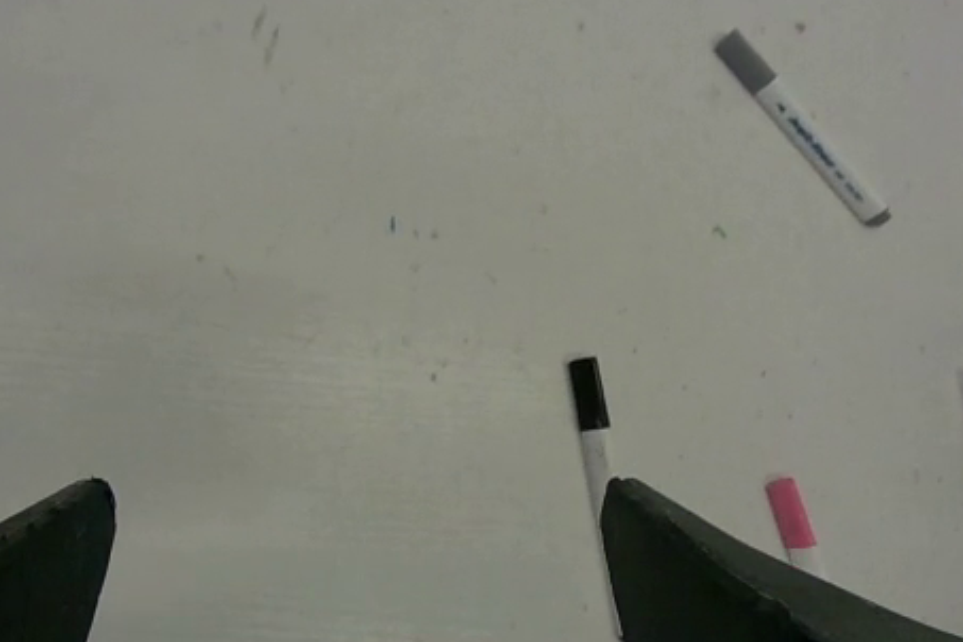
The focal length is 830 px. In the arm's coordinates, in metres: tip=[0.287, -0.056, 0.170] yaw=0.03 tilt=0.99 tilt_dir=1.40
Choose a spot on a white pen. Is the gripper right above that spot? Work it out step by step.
White pen: at (742, 58)
Spot straight below the gripper: (255, 467)
Offset right in the image: about 0.227 m
Offset up in the image: about 0.193 m
Image right, in the arm's axes = (cos(yaw), sin(yaw)) = (cos(0.03), sin(0.03)) = (1.000, 0.030)
Image up, in the arm's axes = (-sin(yaw), cos(yaw)) = (-0.030, 1.000)
Move = offset right * image right + offset up * image up = 0.227 * (1.000, 0.030) + 0.193 * (-0.030, 1.000) = (0.221, 0.200) m
New position = tip + move = (0.287, -0.056) + (0.221, 0.200) = (0.508, 0.144) m
Distance to move = sqrt(0.221^2 + 0.200^2) = 0.298 m
Lined up (within 0.02 m)? 0.298 >= 0.02, so no
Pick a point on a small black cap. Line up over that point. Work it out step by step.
Small black cap: at (592, 407)
Spot straight below the gripper: (255, 467)
Offset right in the image: about 0.141 m
Offset up in the image: about 0.025 m
Image right, in the arm's axes = (cos(yaw), sin(yaw)) = (cos(0.03), sin(0.03)) = (1.000, 0.030)
Image up, in the arm's axes = (-sin(yaw), cos(yaw)) = (-0.030, 1.000)
Move = offset right * image right + offset up * image up = 0.141 * (1.000, 0.030) + 0.025 * (-0.030, 1.000) = (0.140, 0.029) m
New position = tip + move = (0.287, -0.056) + (0.140, 0.029) = (0.427, -0.027) m
Distance to move = sqrt(0.140^2 + 0.029^2) = 0.143 m
Lined up to begin with (within 0.02 m)? 0.143 >= 0.02, so no
